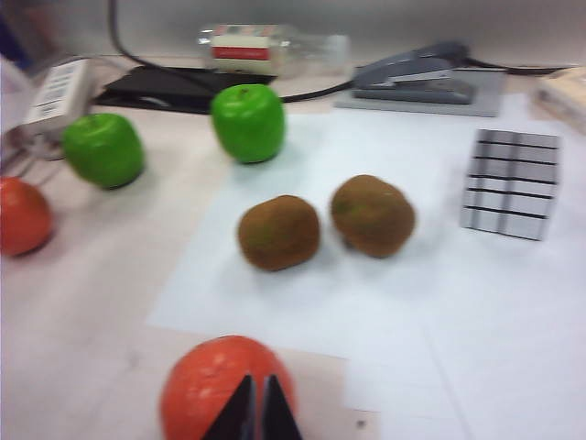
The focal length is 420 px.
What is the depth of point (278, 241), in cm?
31.6
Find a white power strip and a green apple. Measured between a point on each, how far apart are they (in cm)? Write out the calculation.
White power strip: at (61, 98), depth ≈ 56.1 cm
Green apple: at (247, 110), depth ≈ 40.7 cm
Difference in the image plane ≈ 27.3 cm
Depth difference = 56.1 - 40.7 = 15.4 cm
Total distance = sqrt(difference in the image plane^2 + depth difference^2) = sqrt(27.3^2 + 15.4^2) = 31.3 cm
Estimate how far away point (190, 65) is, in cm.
66.1
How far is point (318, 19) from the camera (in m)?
0.556
